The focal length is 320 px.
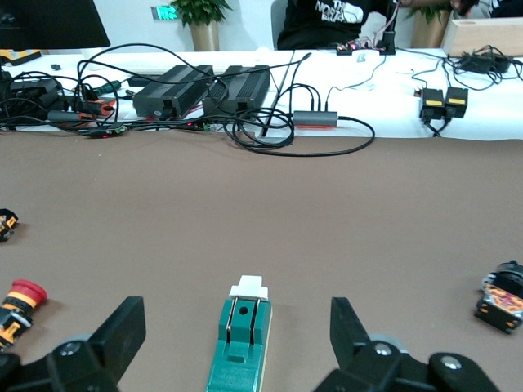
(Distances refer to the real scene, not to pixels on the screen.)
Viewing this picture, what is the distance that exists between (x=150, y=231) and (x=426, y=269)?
0.369 metres

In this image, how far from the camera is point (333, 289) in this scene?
1.192ft

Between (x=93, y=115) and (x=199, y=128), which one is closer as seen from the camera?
(x=199, y=128)

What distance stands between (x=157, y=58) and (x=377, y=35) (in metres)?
0.821

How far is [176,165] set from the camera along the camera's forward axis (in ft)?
1.940

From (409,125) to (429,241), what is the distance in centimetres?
35.4

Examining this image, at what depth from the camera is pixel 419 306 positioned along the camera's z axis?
0.340 metres

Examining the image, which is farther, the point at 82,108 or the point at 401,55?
the point at 401,55

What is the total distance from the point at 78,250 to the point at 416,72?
0.975 m

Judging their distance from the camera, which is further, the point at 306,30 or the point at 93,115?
the point at 306,30

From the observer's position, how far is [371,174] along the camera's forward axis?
53.1cm

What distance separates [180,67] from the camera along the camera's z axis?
2.946 feet

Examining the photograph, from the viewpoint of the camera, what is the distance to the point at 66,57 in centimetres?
134.5

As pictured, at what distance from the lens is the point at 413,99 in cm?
77.6

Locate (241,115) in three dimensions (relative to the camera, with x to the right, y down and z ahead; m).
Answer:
(-0.047, -0.181, 0.674)

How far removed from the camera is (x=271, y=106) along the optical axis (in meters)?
0.771

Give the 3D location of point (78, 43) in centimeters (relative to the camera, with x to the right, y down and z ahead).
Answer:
(-45.0, -38.0, 76.0)
